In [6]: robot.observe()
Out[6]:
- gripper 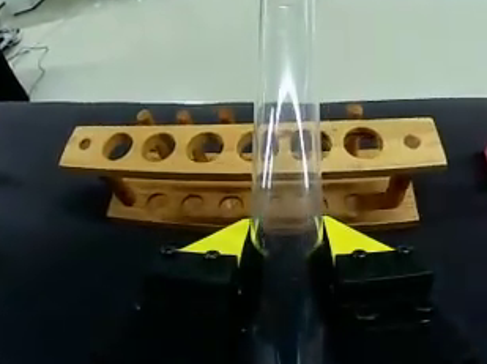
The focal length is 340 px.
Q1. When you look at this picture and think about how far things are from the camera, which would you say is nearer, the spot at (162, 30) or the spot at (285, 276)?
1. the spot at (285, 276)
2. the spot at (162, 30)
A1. 1.

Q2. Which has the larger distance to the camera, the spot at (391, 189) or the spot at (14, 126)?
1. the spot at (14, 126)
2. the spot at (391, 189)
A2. 1.

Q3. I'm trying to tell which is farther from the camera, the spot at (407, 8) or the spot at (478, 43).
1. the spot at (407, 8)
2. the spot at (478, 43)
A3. 1.

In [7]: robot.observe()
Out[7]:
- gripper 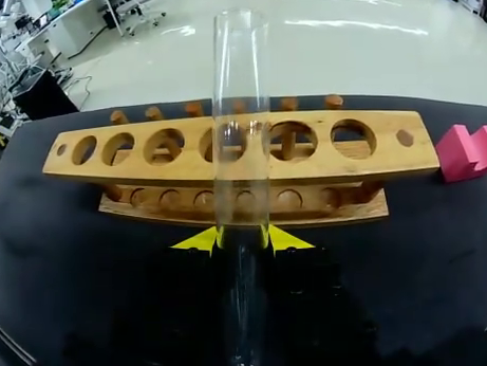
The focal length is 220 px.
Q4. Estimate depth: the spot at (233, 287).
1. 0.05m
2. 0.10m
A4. 2.

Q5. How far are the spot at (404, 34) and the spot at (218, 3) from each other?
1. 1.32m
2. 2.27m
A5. 2.

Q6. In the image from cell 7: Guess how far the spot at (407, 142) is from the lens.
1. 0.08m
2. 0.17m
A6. 1.

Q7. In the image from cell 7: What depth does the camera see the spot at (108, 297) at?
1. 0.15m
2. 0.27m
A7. 1.

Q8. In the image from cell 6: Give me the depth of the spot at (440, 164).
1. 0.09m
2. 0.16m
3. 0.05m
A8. 2.

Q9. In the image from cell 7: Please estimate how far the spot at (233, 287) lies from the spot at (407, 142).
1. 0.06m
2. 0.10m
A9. 2.

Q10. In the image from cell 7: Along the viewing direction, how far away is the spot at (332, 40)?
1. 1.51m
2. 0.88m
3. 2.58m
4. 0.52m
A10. 1.

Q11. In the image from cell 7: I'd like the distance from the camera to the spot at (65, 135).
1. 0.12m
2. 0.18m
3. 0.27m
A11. 1.

